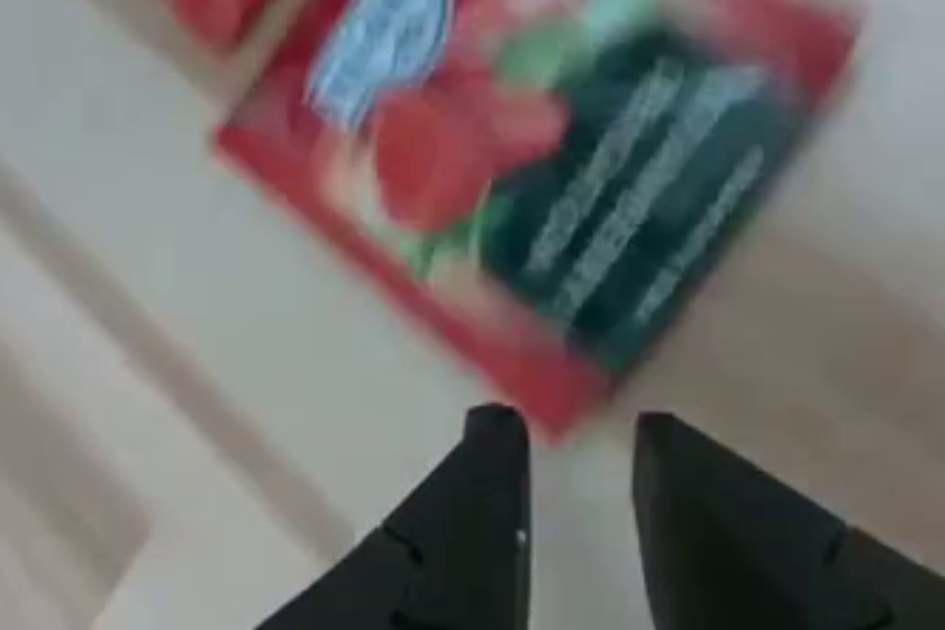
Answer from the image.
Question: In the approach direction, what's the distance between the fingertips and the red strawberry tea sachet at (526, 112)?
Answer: 3.3 centimetres

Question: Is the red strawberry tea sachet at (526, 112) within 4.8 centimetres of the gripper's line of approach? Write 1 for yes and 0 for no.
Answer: 1

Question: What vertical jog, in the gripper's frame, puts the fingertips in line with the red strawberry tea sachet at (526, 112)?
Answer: up 3.3 centimetres

